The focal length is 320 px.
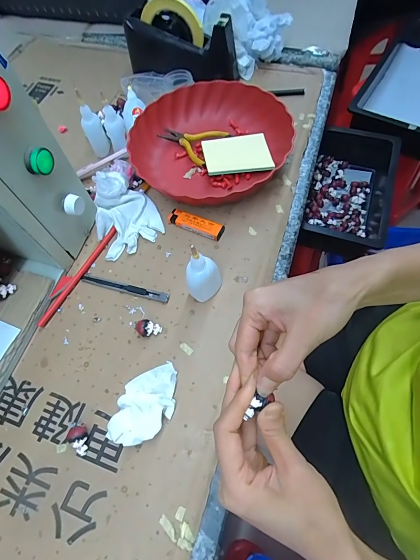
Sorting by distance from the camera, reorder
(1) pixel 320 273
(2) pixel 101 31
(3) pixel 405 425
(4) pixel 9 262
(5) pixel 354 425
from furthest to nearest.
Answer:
(2) pixel 101 31
(4) pixel 9 262
(5) pixel 354 425
(3) pixel 405 425
(1) pixel 320 273

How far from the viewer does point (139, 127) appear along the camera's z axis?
52.3 cm

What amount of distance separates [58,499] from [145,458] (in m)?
0.094

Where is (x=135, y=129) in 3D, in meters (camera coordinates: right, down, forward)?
(-0.120, -0.243, 0.515)

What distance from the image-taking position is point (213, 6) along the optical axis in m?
0.598

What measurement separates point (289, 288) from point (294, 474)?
12.6 centimetres

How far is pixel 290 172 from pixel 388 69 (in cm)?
75.5

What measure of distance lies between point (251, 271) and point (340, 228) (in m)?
0.376

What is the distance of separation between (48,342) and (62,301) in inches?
2.20

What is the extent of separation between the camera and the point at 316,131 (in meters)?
0.550

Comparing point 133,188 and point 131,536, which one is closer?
point 131,536

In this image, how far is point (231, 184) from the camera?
0.487 m

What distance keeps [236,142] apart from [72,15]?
0.627 meters

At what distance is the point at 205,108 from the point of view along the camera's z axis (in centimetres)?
56.1

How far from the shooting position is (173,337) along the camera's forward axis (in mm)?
392

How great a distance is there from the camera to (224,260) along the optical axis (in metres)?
0.434

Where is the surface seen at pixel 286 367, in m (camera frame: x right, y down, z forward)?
(0.053, 0.060, 0.221)

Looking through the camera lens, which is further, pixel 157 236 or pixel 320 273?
pixel 157 236

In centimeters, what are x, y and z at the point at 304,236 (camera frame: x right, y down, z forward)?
(19.7, -9.1, 66.5)

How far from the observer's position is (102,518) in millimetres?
316

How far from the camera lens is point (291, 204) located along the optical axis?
47.8 cm

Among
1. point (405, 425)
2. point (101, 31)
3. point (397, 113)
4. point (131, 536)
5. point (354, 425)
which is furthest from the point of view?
point (397, 113)

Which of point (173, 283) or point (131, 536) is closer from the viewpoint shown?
point (131, 536)
